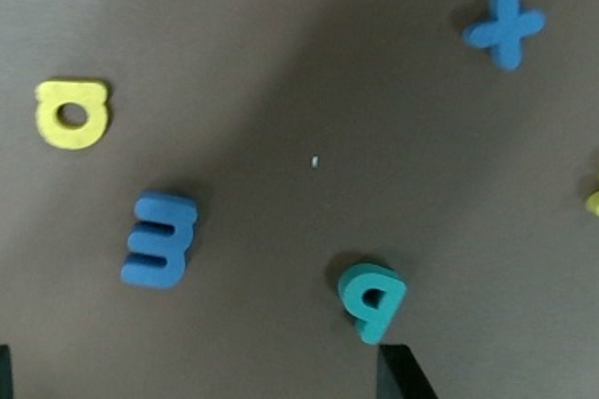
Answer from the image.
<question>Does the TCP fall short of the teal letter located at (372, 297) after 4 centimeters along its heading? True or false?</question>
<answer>true</answer>
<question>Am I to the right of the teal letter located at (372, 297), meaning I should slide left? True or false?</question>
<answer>false</answer>
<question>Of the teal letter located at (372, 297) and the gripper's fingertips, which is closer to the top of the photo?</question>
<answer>the teal letter located at (372, 297)</answer>
